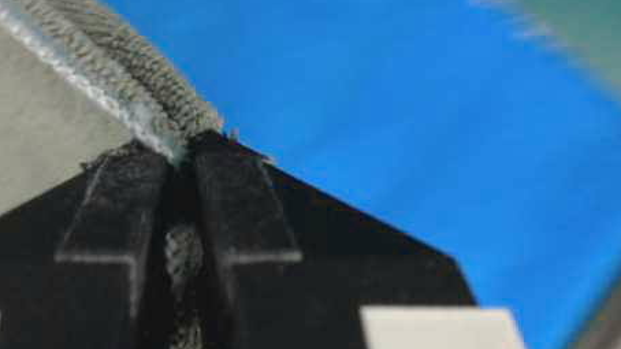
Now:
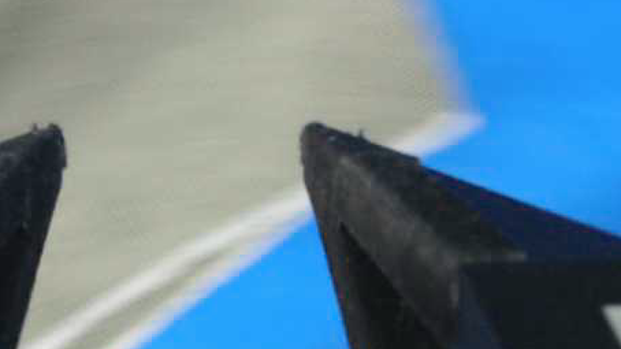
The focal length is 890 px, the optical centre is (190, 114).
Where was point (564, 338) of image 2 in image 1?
on the gripper
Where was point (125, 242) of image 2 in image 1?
out of view
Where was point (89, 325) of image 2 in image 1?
out of view
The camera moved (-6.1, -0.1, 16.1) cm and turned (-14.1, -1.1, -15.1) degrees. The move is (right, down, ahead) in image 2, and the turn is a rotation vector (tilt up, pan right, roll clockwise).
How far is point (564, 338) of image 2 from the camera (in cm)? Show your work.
In image 1: it moves with the camera, so can't triangulate
Depth ≈ 7.4 cm
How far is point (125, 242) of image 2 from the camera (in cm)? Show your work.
In image 1: out of view, so can't triangulate
Depth ≈ 29.3 cm
